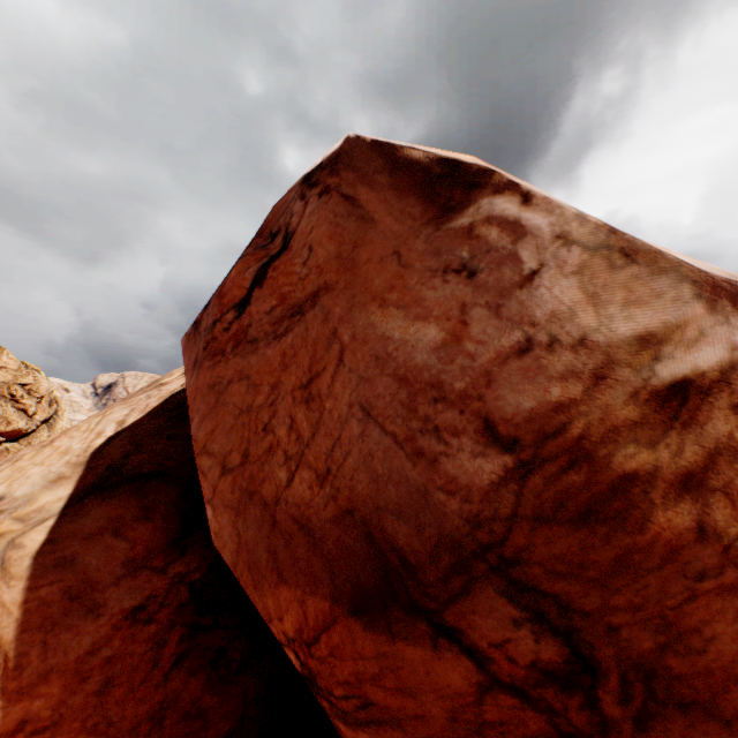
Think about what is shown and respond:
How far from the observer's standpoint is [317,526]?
207 inches

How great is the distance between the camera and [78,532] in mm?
7504

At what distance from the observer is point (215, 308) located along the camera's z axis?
8086 millimetres

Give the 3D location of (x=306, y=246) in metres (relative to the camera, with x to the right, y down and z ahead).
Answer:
(-1.15, -2.25, 6.75)

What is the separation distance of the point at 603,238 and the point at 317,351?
4.05 m

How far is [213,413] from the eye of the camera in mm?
7121

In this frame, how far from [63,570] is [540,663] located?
8.50 m

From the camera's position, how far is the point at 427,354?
459 centimetres

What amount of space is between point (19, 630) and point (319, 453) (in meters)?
7.07

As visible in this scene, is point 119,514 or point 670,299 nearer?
point 670,299

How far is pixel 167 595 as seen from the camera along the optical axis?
7.81 metres

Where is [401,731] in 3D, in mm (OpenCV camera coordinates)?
(444, 4895, 4980)

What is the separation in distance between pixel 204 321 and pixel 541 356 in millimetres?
7183

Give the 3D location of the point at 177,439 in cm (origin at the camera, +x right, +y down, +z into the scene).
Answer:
(-482, 178, 926)

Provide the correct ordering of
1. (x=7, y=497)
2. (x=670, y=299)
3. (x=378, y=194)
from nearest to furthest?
(x=670, y=299)
(x=378, y=194)
(x=7, y=497)

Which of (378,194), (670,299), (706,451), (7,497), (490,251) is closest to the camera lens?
(706,451)

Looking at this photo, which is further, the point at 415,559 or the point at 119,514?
the point at 119,514

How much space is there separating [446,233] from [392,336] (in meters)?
1.62

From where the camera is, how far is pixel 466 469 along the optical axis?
3938mm

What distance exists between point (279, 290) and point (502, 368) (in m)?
4.34

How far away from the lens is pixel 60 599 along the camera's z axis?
7094 mm

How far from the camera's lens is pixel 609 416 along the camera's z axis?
368 cm

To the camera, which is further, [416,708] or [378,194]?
[378,194]
